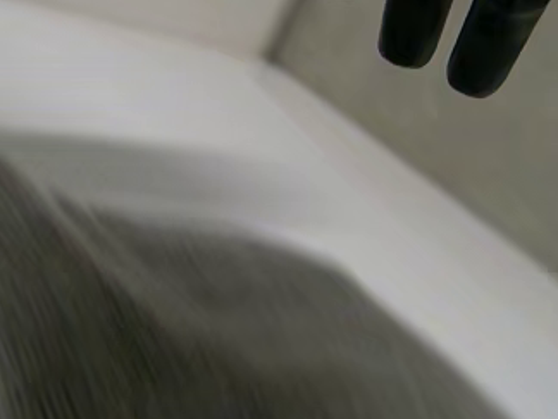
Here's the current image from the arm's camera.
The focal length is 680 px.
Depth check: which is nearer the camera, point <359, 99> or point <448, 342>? Point <448, 342>.
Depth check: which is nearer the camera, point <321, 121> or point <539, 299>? Point <539, 299>.
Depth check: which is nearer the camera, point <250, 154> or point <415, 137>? Point <250, 154>.
